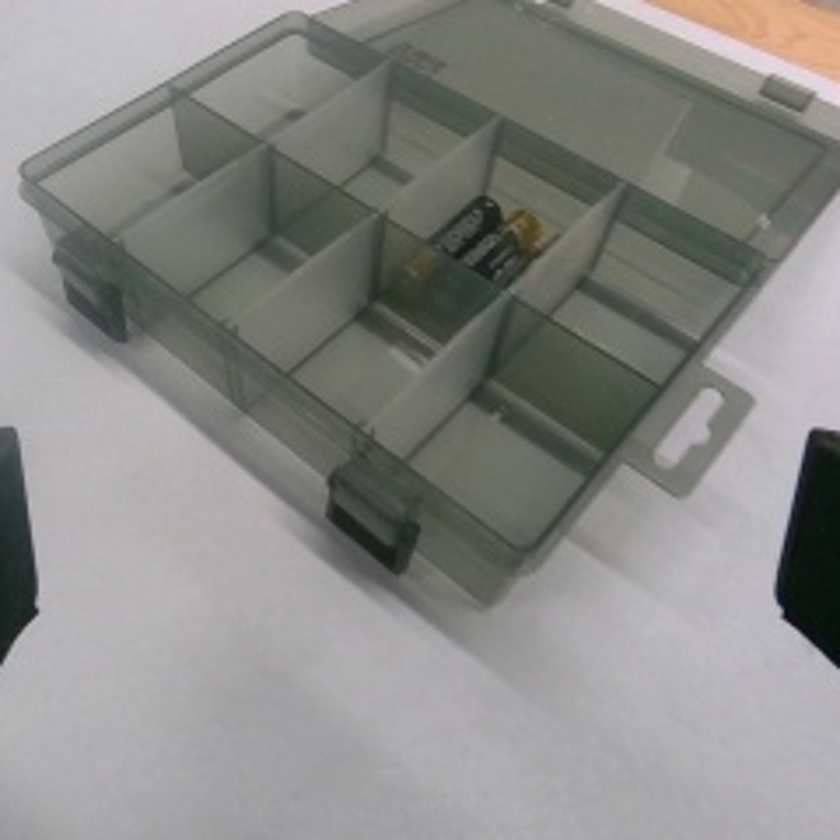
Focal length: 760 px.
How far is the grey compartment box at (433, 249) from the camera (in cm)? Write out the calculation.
Actual size: about 21.5 cm
Edge pixels: (130, 103), (748, 401)
Size in the image = sqrt((748 - 130)^2 + (401 - 103)^2) = 686 px
Depth = focal length * actual size / size in the image = 760 * 21.5 / 686 = 23.8 cm
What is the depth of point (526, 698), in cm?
19.3
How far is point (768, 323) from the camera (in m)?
0.26
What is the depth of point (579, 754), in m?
0.19
